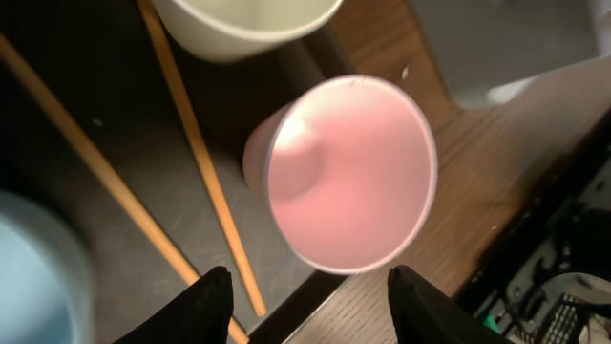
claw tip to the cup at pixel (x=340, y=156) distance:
0.10 m
